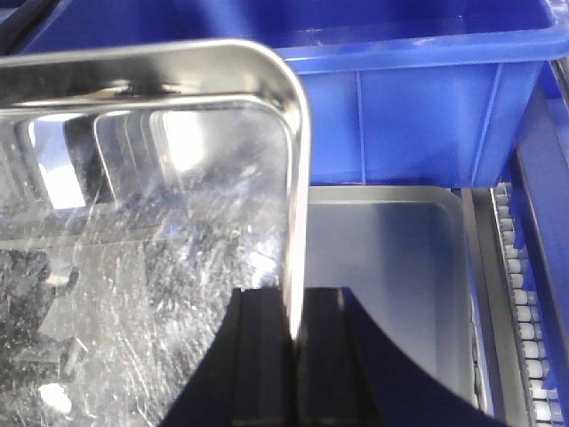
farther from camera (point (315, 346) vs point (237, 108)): point (237, 108)
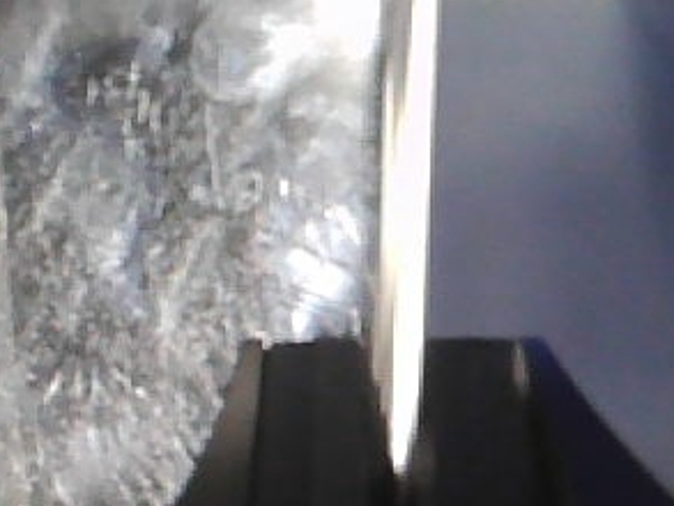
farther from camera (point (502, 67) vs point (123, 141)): point (502, 67)
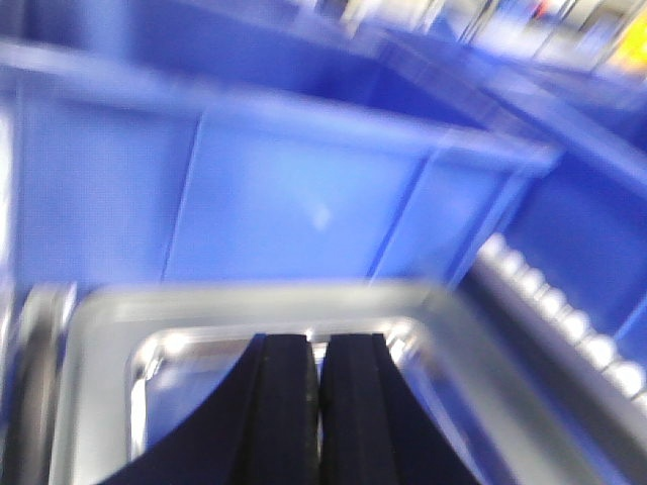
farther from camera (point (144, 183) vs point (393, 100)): point (393, 100)
